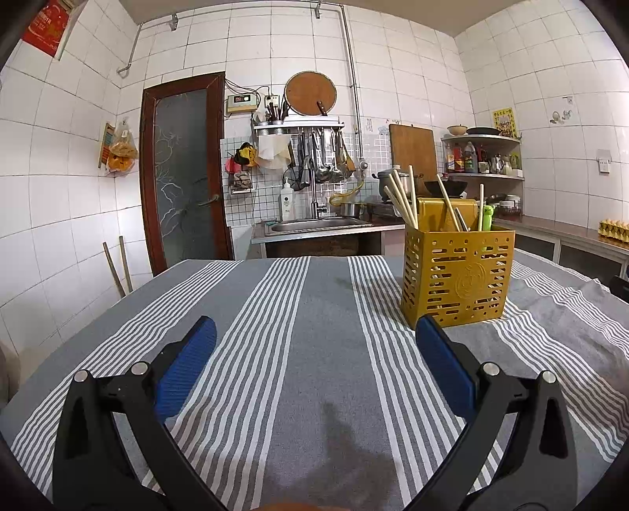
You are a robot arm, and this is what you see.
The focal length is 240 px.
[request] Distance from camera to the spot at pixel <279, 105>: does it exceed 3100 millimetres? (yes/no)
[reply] no
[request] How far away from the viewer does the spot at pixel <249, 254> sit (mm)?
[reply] 1620 millimetres
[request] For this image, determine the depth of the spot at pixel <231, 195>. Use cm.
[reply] 151.6 centimetres
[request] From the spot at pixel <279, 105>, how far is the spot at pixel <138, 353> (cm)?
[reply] 163.2 centimetres
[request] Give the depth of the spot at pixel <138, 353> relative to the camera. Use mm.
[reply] 232 millimetres
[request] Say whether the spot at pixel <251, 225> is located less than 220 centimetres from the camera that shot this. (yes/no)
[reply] yes
